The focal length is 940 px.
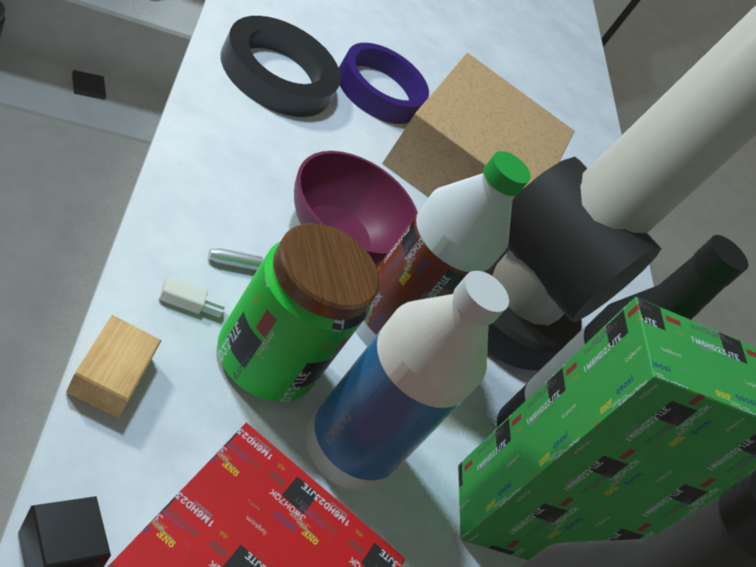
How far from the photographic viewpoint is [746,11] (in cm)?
433.5

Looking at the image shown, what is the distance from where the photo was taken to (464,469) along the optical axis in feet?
2.26

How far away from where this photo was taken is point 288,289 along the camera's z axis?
586 mm

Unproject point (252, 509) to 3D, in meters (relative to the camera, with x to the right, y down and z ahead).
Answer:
(-0.076, 0.137, 0.571)

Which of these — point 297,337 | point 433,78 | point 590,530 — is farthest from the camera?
point 433,78

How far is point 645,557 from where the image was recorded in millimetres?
383

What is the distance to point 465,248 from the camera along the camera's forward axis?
65.3 cm

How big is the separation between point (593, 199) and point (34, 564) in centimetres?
46.9

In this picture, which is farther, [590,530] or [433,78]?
[433,78]

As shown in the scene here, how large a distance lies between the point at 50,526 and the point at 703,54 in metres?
3.68

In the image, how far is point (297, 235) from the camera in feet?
1.99

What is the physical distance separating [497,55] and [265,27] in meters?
0.36

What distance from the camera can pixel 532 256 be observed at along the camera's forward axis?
0.75 metres

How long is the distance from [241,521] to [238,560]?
2.5 centimetres

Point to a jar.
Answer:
[297,312]

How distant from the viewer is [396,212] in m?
0.81

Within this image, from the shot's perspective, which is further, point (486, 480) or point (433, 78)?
point (433, 78)

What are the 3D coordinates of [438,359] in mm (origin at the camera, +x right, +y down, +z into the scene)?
(35, 45, 554)
